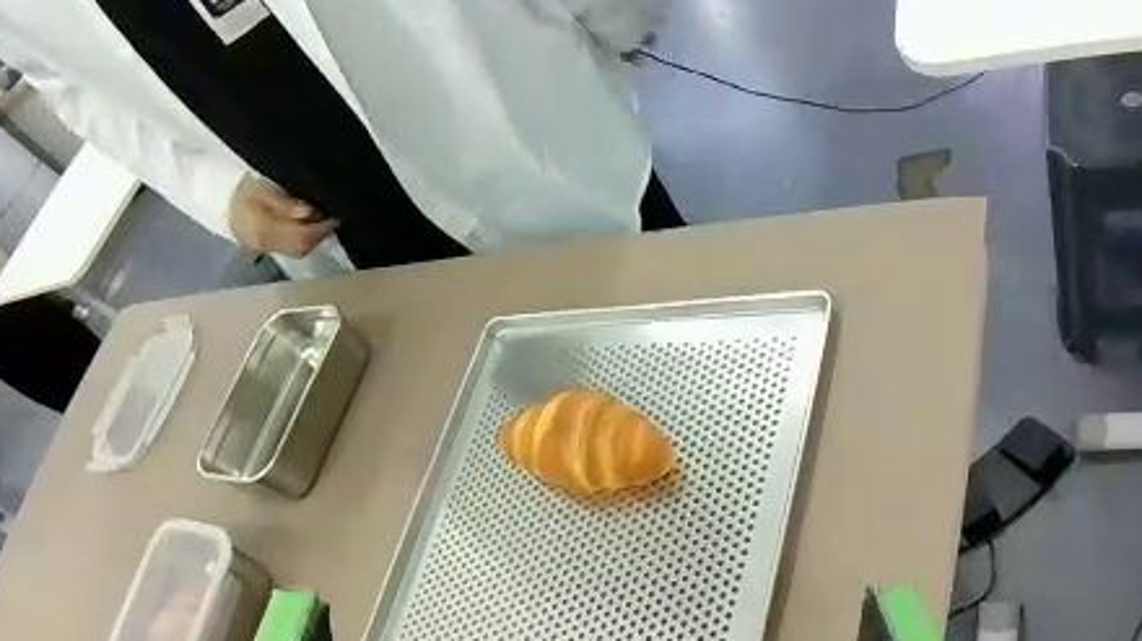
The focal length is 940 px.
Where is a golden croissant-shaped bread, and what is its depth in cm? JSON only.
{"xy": [580, 439], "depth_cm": 61.5}
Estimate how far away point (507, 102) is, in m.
0.78
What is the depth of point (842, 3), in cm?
226.8
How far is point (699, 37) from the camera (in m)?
2.50
